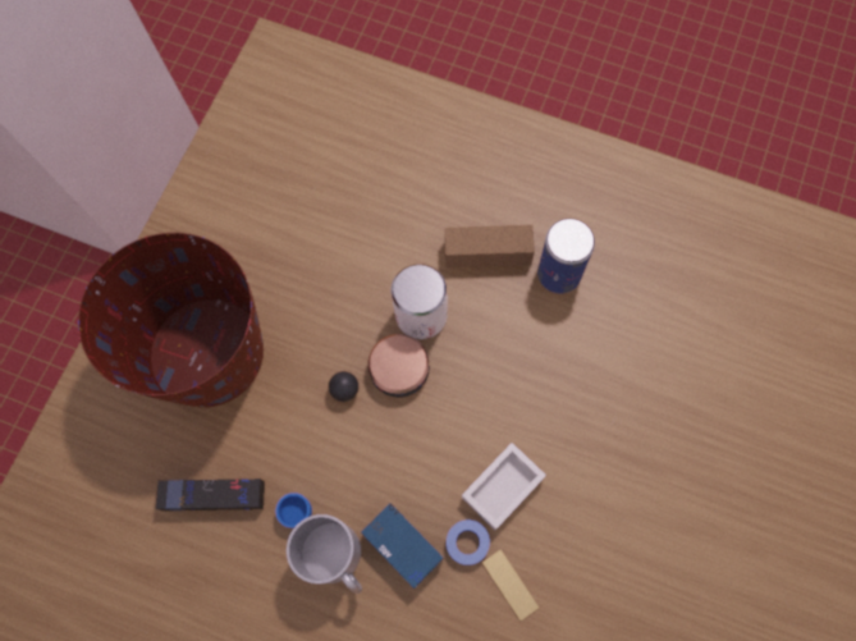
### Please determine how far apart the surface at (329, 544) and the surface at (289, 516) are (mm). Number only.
66

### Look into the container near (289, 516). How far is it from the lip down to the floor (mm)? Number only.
22

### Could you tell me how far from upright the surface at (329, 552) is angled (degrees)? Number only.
90

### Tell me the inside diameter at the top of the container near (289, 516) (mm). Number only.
38

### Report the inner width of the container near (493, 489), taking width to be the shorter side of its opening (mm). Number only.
47

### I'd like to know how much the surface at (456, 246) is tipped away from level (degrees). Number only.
0

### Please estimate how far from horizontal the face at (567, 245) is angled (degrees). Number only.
0

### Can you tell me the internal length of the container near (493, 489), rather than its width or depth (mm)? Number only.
82

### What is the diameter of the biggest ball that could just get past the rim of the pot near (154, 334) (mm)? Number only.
206

